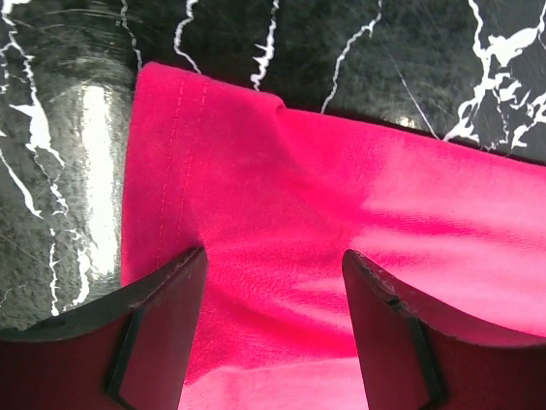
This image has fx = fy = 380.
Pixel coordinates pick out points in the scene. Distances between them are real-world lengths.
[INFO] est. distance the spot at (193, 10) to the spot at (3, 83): 6.2 cm.
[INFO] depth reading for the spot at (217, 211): 14.1 cm.
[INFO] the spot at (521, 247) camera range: 16.9 cm.
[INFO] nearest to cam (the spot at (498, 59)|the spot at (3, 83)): The spot at (3, 83).
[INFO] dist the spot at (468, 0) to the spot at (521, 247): 10.9 cm.
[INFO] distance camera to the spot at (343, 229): 15.0 cm.
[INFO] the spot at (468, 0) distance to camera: 12.8 cm.
